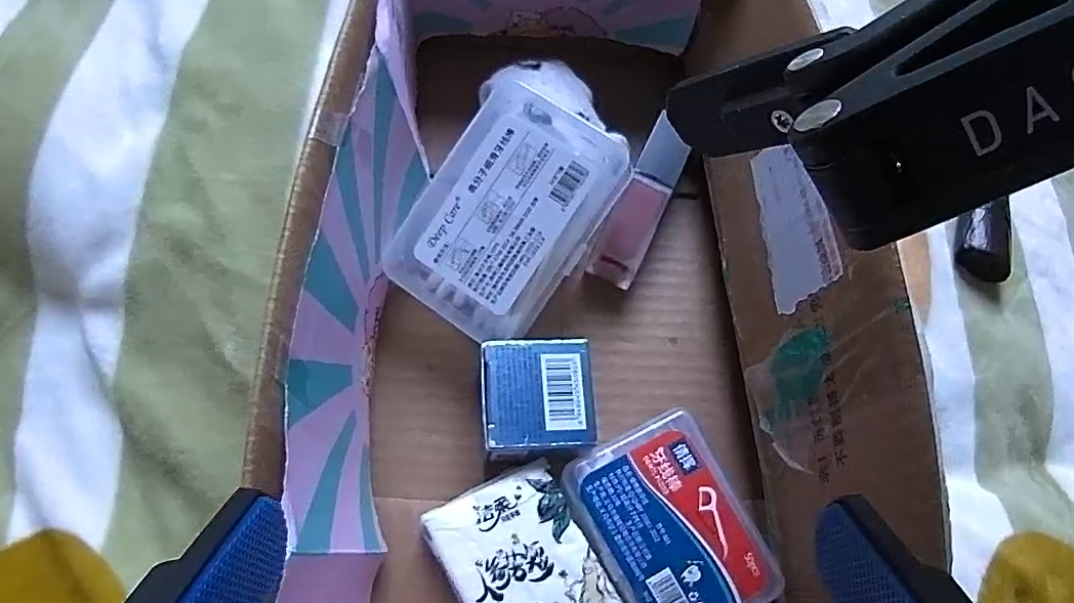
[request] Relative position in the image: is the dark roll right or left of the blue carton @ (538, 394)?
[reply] right
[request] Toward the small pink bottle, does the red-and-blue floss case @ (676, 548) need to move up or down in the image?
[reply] up
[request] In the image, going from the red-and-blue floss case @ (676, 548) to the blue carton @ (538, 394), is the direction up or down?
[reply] up
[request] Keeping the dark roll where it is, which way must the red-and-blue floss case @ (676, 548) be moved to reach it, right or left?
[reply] right
